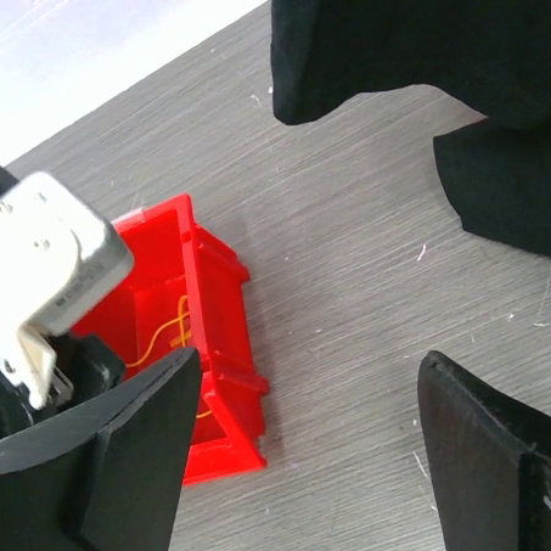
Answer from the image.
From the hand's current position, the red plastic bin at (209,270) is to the left.
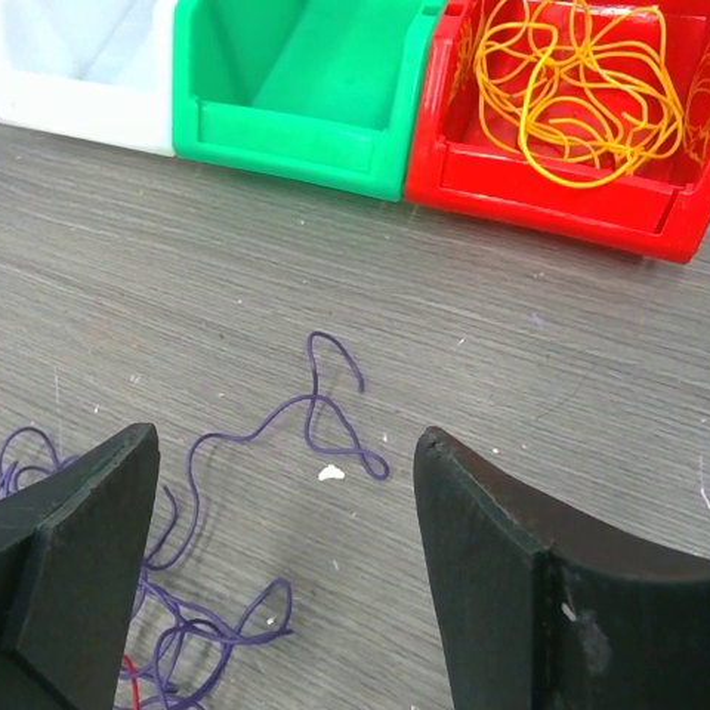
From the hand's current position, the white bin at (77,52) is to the left.
